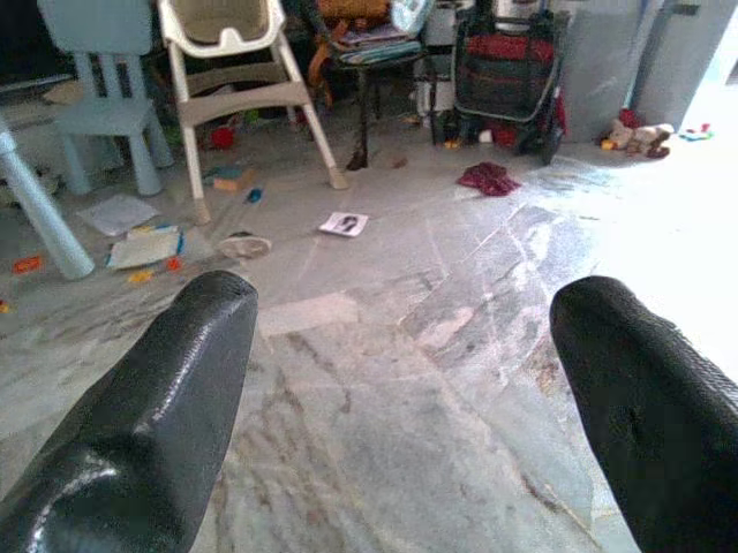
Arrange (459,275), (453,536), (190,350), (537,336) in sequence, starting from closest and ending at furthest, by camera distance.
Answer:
(190,350) → (453,536) → (537,336) → (459,275)

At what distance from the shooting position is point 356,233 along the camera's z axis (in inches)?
61.20

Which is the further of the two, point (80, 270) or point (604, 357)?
point (80, 270)

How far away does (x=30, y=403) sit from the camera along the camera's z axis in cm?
108.8

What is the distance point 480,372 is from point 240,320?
106.8 centimetres

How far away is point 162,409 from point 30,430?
1253mm

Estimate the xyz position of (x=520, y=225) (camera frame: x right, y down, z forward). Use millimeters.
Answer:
(487, -174, 1560)

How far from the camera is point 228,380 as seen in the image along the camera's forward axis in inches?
3.32

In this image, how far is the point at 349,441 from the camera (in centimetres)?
98.0

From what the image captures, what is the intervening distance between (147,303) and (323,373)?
590mm

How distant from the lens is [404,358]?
114.2cm

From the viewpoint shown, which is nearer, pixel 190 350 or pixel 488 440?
pixel 190 350

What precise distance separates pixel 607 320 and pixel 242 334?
0.07 metres

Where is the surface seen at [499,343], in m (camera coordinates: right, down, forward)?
(0.312, 0.164, 1.166)

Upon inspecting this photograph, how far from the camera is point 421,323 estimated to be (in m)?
1.23

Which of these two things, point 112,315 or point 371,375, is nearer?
point 371,375

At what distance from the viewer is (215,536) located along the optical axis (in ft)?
2.80

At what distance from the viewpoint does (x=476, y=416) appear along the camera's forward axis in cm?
101.3

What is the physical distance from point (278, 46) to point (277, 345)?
1113 mm

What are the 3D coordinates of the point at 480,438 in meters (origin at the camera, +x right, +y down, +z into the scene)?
(0.220, 0.332, 0.972)

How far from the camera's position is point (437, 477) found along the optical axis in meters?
0.91

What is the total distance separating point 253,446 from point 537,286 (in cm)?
85.6

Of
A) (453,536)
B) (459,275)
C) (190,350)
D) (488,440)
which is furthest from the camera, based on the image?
(459,275)
